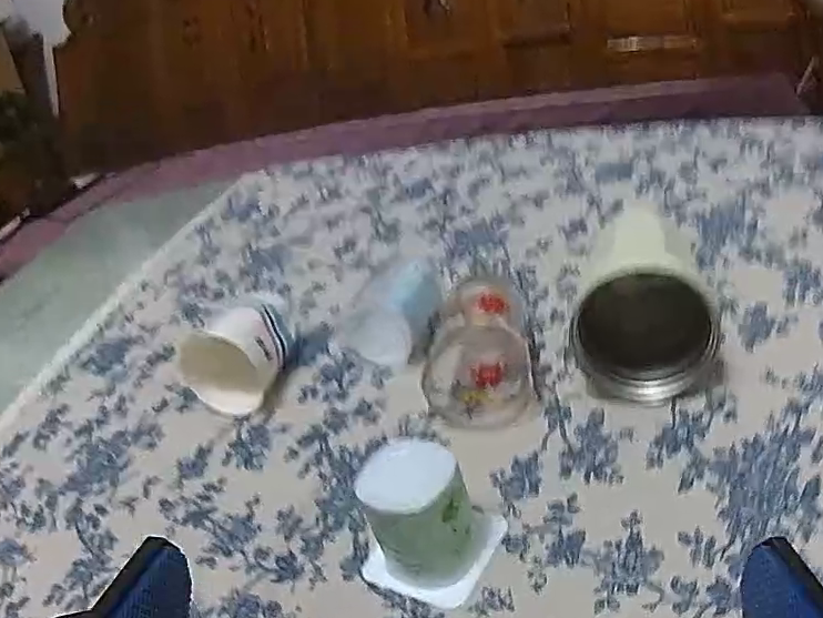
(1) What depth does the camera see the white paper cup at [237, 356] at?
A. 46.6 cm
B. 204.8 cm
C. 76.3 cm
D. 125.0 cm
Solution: A
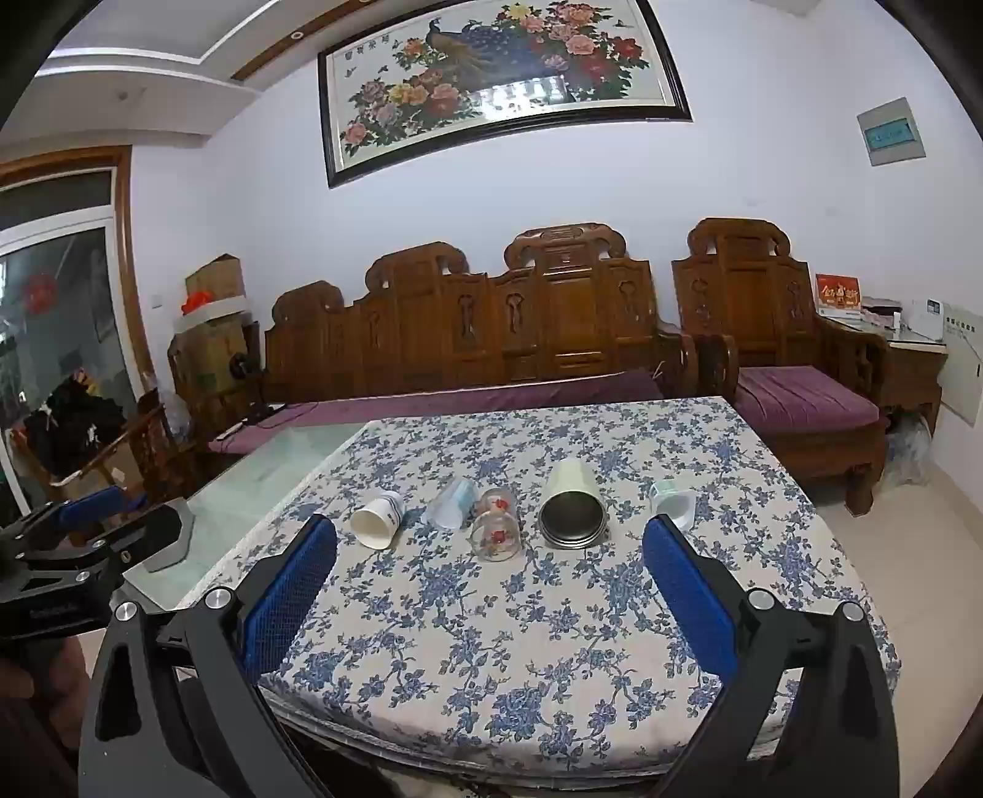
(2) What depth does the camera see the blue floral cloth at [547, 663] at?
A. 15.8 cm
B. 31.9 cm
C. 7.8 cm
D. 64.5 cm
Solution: B
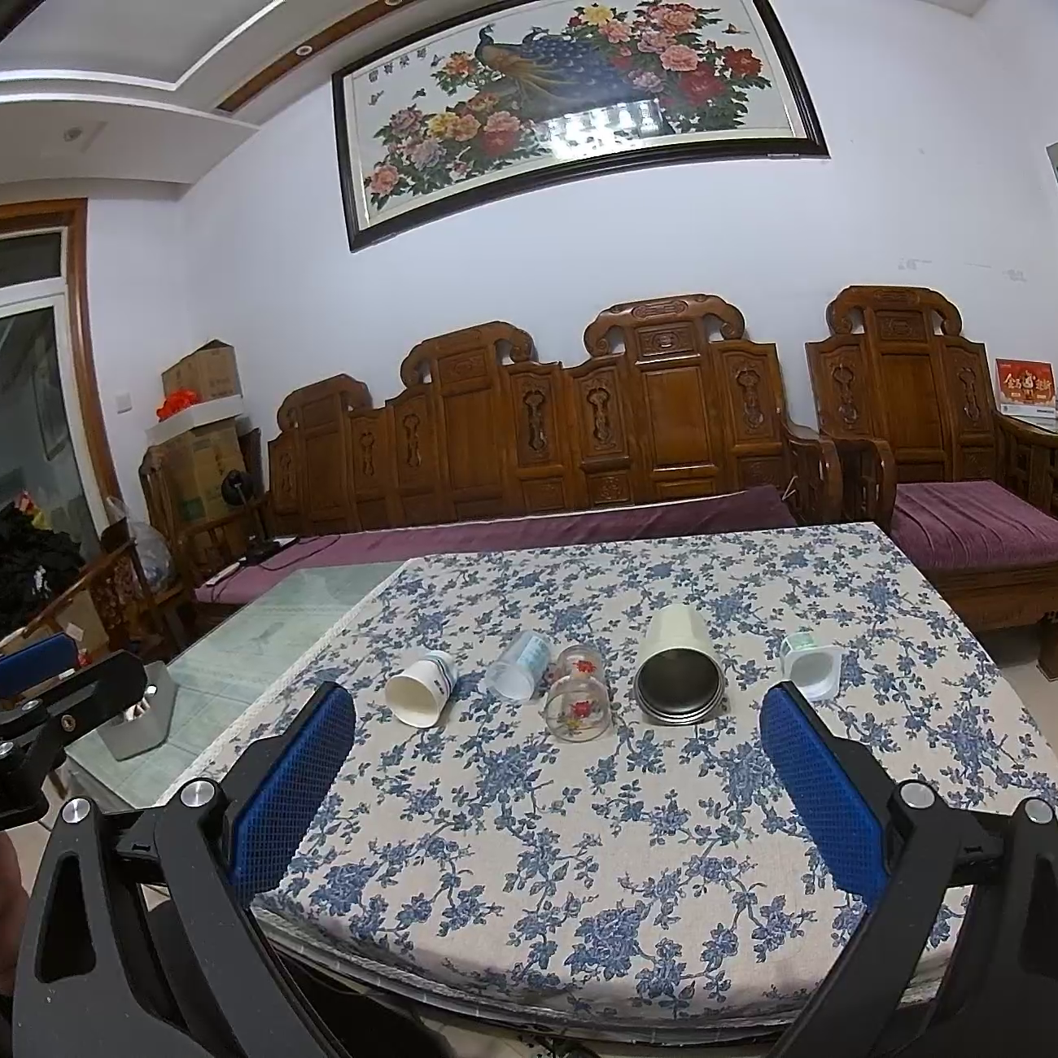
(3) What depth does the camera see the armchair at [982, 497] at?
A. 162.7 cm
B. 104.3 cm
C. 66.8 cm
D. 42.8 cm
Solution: B
